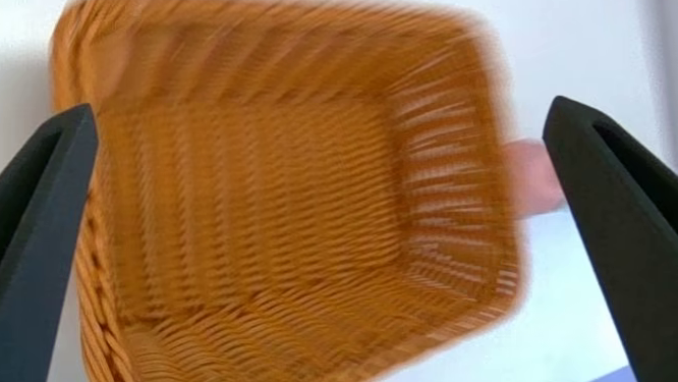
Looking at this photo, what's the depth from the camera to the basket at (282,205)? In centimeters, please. 42.1
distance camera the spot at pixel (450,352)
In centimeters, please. 53.3
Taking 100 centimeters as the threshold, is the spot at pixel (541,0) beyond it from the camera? Nope
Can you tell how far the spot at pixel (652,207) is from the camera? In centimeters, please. 9.9
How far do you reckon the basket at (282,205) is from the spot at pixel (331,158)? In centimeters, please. 5.4
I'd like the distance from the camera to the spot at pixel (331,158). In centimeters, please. 45.2
